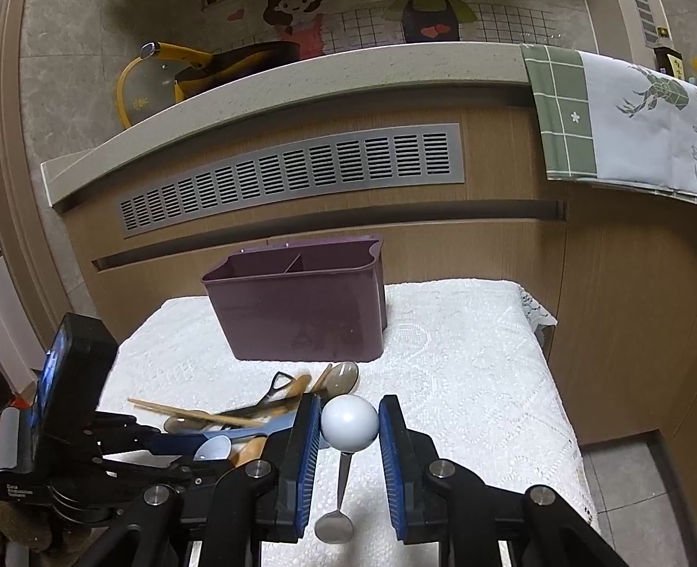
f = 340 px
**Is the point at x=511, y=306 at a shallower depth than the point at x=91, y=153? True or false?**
true

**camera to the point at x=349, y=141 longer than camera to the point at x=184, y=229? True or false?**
false

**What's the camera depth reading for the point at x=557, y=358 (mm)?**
487 mm

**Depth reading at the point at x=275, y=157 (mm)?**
438 mm

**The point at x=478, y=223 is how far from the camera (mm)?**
428 mm

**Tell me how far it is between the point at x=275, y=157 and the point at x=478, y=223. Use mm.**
290 mm

